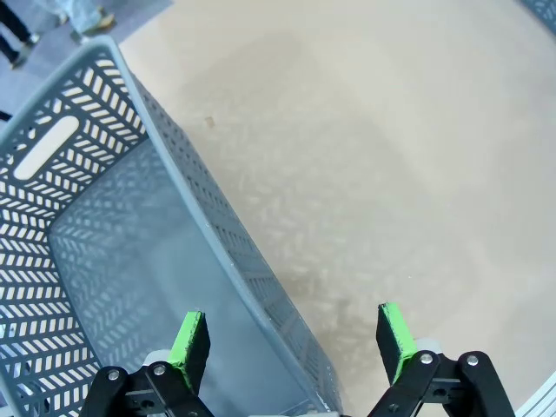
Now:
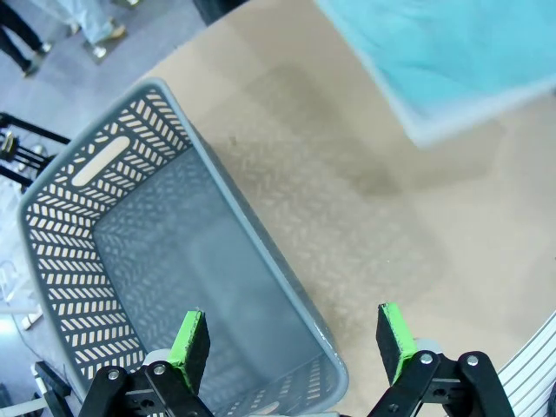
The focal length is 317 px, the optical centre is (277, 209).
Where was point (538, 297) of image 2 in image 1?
out of view
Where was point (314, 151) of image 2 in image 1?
[313, 134]
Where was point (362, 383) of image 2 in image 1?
out of view
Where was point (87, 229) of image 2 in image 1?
[41, 231]
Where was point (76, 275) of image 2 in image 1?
[22, 288]
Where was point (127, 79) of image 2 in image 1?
hidden
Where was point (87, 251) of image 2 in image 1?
[39, 258]
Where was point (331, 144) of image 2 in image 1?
[334, 126]
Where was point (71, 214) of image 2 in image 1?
[20, 213]
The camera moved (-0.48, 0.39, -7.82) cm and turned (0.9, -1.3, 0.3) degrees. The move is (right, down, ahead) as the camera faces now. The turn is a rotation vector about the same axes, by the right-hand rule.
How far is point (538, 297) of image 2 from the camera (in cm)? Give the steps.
In image 1: out of view, so can't triangulate
Depth ≈ 26.4 cm
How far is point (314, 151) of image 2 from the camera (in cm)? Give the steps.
In image 1: (313, 134)
Lens distortion: small
Corrected for the turn = (313, 134) rotated by (-0.9, 1.3, -0.3) degrees = (320, 139)
Disparity in y = 139 − 151 = -12 px
Pixels from centre = 139 − 209 = -70 px
Depth = (focal length × move down − pixels from centre × move ahead) ÷ disparity = (317 × 0.39 − (-70) × (-7.82)) ÷ (-12) = (123.63 − 547.4) ÷ (-12) = -423.77 ÷ (-12) = 35.3 cm
